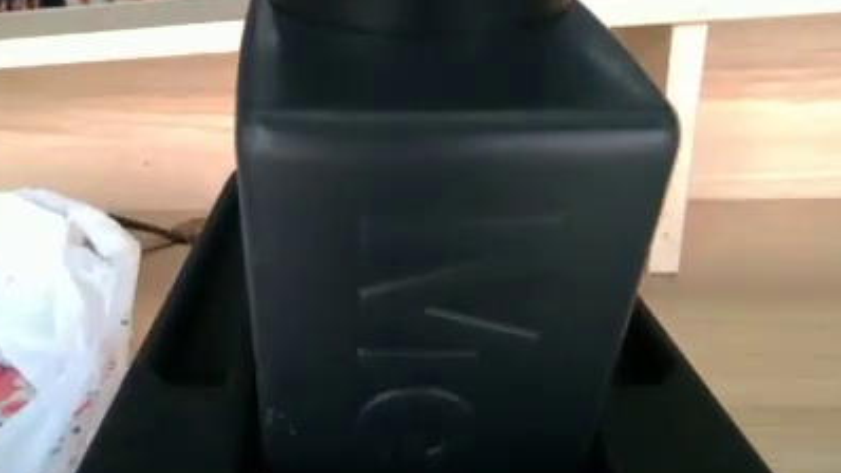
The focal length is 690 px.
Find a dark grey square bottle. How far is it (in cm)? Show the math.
Pixel: (459, 125)
Endpoints: (239, 168), (670, 168)
Size in the image = 670 - 239 = 431 px
Physical size ≈ 3.5 cm
Depth = focal length * physical size / size in the image = 690 * 3.5 / 431 = 5.6 cm
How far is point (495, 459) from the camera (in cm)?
7.2
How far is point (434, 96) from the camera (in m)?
0.057
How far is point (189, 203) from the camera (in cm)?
60.8
